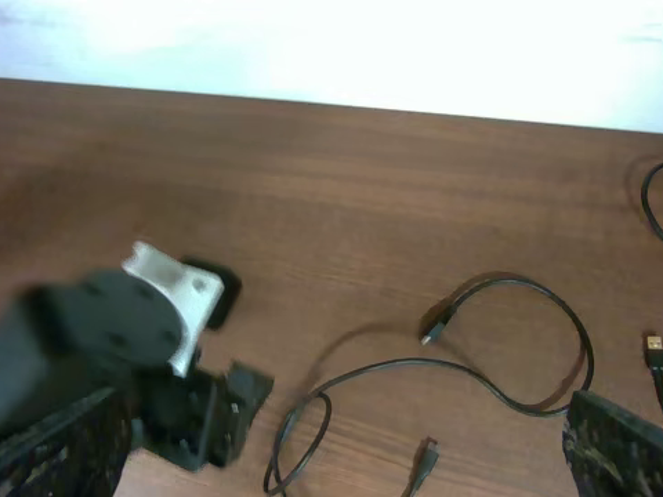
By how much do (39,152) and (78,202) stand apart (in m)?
0.130

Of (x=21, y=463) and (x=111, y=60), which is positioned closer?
(x=21, y=463)

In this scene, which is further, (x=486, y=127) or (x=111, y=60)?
(x=111, y=60)

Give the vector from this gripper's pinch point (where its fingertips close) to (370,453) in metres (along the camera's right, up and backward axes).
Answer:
(0.036, -0.171, -0.352)

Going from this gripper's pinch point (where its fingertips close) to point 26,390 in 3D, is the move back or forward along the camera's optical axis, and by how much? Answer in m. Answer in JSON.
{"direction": "forward", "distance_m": 0.066}

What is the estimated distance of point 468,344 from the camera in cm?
46.7

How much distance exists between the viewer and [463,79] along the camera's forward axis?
0.511 metres

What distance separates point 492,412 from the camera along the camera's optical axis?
0.438 m

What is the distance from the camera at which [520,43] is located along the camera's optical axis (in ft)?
1.459

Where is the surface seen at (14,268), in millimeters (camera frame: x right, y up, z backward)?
(-431, -27, -622)

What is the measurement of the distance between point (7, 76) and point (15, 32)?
159 mm

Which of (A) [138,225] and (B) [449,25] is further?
(A) [138,225]

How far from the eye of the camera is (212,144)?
63.5cm

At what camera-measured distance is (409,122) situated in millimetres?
584

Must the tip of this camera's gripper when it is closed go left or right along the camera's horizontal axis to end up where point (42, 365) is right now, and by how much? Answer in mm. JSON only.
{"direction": "left", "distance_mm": 105}

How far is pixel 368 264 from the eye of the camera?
522 mm

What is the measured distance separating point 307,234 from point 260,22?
9.81 inches

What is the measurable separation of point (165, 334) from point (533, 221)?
1.416ft

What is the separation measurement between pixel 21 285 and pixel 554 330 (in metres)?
0.664

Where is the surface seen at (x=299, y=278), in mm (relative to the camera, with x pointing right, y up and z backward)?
(-38, -35, -533)

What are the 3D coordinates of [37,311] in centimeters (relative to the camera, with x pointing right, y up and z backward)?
(-11.0, -2.3, -17.1)

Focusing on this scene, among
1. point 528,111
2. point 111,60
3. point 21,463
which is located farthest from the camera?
point 111,60

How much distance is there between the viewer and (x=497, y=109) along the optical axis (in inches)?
21.43

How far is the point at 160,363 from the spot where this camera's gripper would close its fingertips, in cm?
12.7

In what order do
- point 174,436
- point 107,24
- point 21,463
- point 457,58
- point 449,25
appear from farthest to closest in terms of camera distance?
point 107,24 > point 457,58 > point 449,25 > point 174,436 > point 21,463

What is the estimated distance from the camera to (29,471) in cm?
6.8

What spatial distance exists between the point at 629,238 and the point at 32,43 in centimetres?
83.5
